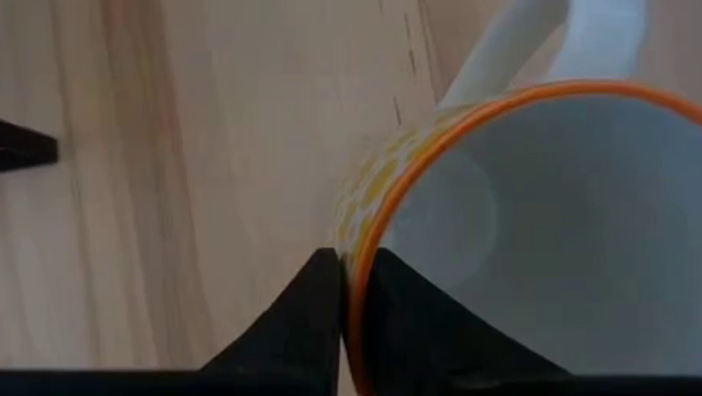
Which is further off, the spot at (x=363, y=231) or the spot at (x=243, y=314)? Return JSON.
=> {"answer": "spot at (x=243, y=314)"}
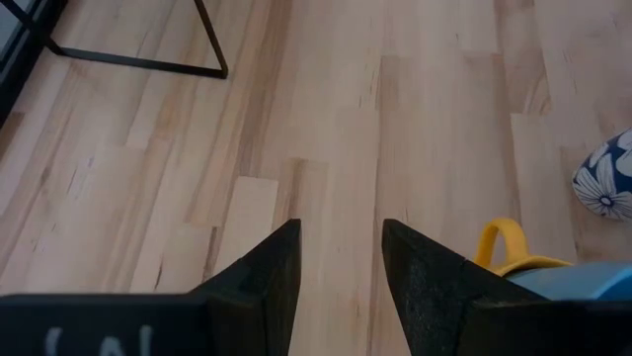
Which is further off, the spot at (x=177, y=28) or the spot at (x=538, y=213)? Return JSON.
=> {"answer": "spot at (x=177, y=28)"}
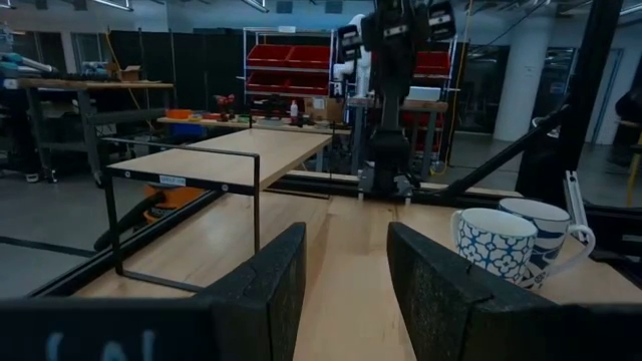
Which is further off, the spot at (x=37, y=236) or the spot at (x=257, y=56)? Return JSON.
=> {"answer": "spot at (x=257, y=56)"}
